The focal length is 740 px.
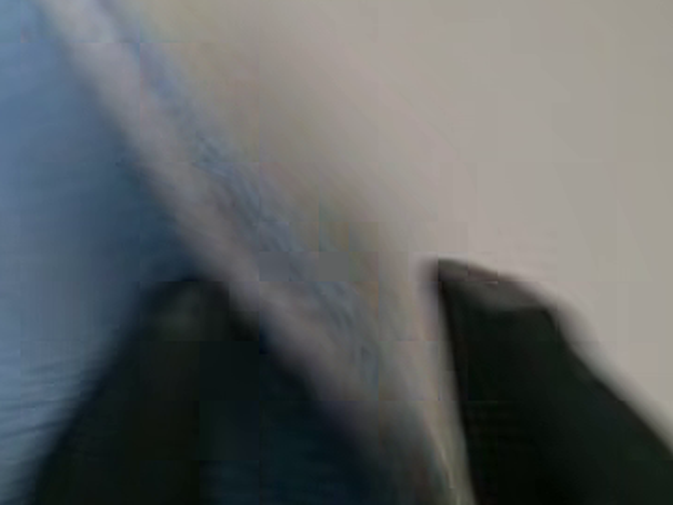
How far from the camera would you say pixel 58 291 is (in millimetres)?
89

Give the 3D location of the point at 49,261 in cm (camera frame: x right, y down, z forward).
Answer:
(-3.7, 0.1, 9.1)

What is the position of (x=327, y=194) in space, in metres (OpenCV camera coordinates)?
(-0.002, -0.011, 0.143)

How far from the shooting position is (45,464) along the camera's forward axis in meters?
0.064

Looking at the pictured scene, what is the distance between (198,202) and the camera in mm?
99

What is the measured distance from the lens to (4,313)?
0.085m

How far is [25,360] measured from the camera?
0.084 meters

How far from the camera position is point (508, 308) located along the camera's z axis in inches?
3.37

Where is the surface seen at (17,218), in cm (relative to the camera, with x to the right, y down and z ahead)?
(-4.4, -0.5, 9.8)

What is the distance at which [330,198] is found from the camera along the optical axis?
14.3cm

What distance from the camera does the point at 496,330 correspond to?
0.269ft

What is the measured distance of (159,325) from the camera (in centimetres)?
7.7
